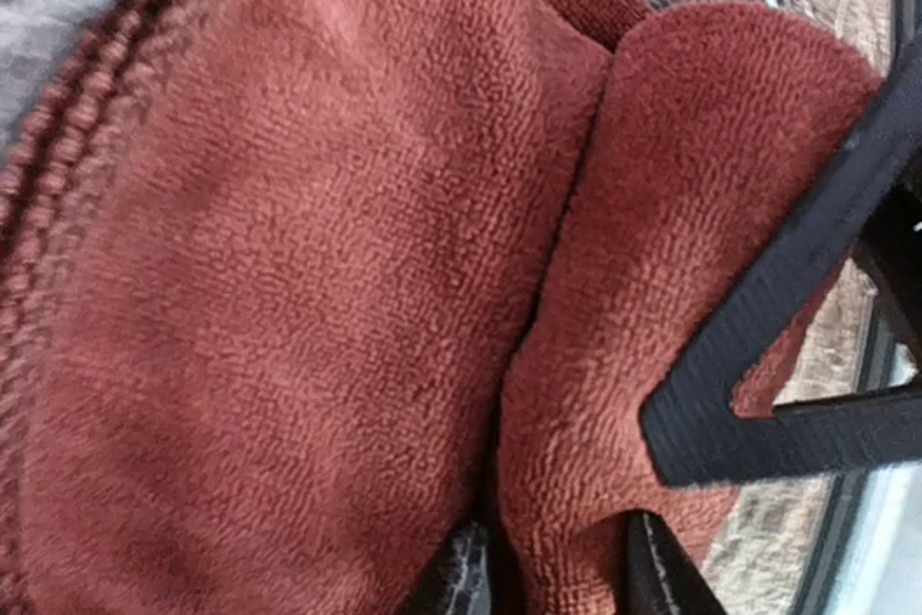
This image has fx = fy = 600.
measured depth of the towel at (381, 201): 0.091 m
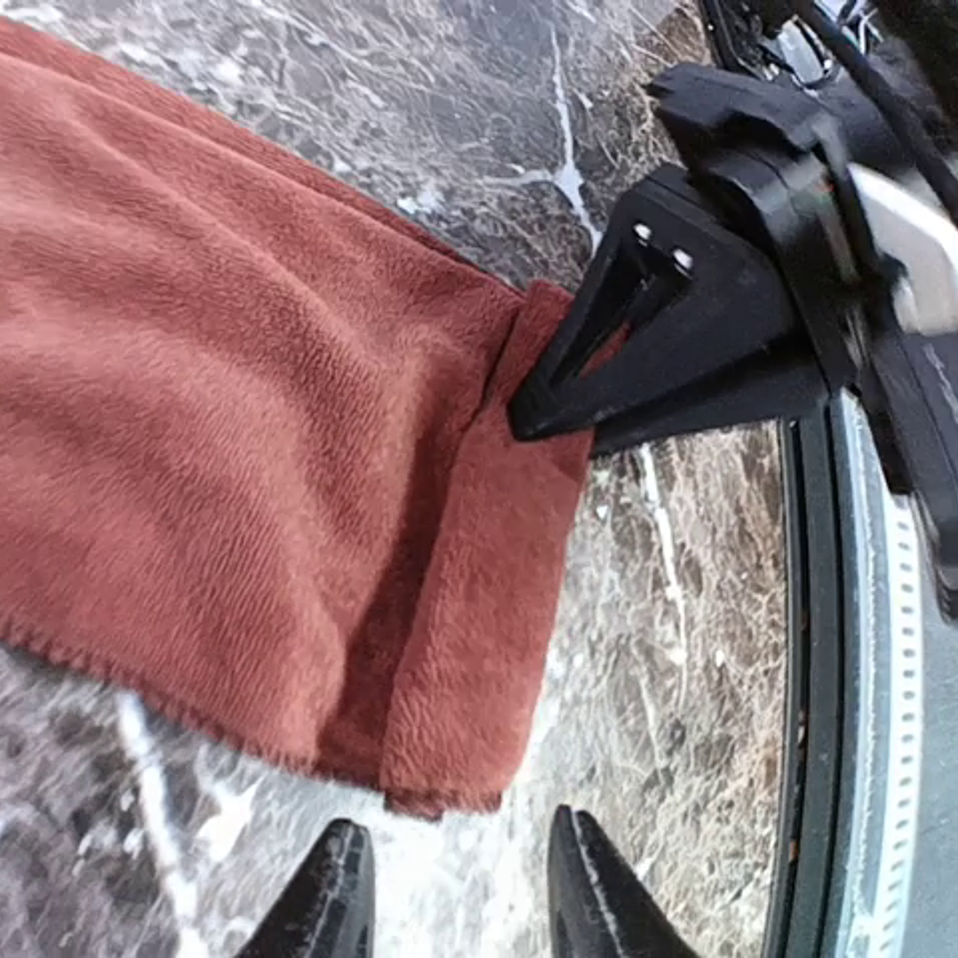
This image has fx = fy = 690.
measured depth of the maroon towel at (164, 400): 0.144 m
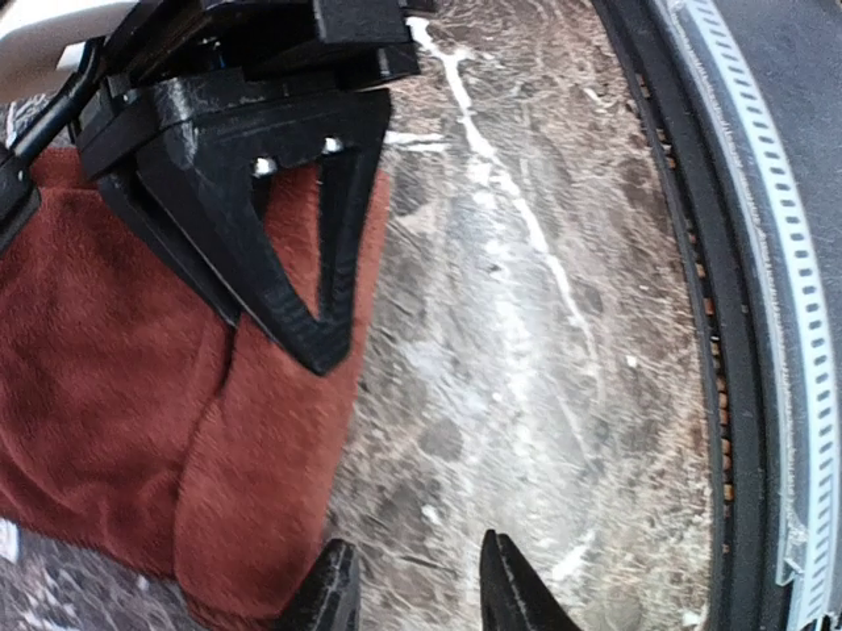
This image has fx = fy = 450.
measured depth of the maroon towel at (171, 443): 0.134 m
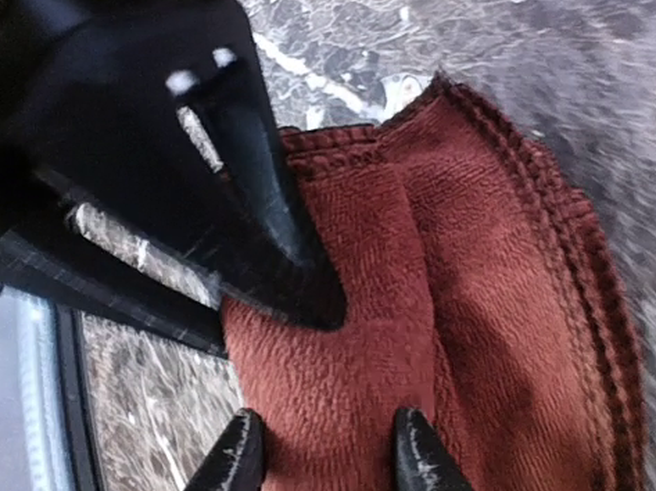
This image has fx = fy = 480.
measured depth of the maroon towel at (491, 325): 0.103 m
